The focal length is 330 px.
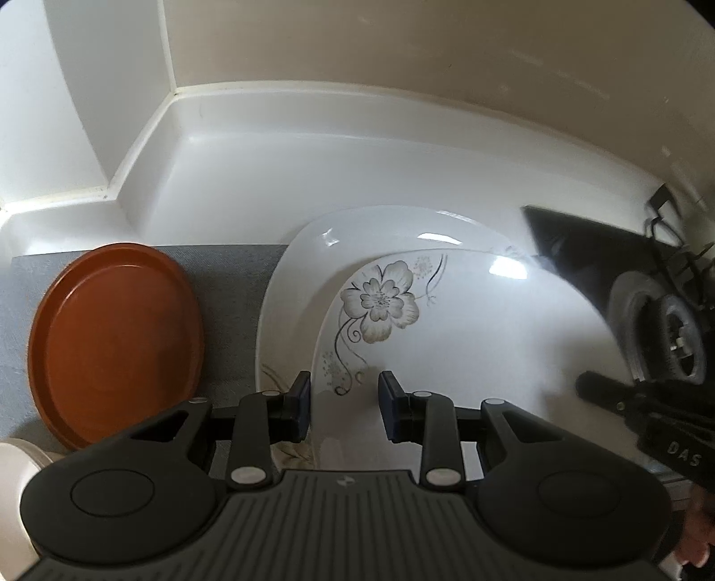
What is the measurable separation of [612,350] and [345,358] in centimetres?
16.5

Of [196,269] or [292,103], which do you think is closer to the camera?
[196,269]

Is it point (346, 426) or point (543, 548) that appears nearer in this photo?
point (543, 548)

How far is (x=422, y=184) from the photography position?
0.29 meters

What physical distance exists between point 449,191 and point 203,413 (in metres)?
0.28

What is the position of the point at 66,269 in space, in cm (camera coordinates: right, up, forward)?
(-21.1, 2.0, 17.7)

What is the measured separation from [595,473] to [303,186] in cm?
27.6

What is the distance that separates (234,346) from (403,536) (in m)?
0.17

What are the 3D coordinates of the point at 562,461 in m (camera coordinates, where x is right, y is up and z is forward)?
(0.047, -0.037, 0.057)

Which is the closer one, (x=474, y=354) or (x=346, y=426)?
(x=346, y=426)

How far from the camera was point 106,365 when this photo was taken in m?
0.17

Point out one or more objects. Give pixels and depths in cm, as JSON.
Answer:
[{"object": "white flowered plate", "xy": [469, 322], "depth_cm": 18.4}, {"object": "white counter", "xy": [312, 170], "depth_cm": 28.5}, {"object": "orange plate", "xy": [116, 339], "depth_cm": 18.2}, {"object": "grey mat", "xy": [233, 286], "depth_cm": 21.2}]

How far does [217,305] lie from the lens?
204 millimetres

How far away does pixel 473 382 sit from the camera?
173mm

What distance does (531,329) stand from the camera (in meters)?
0.18

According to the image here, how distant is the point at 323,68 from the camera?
23.5 cm

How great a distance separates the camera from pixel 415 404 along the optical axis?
103 millimetres

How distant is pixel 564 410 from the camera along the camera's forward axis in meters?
0.17
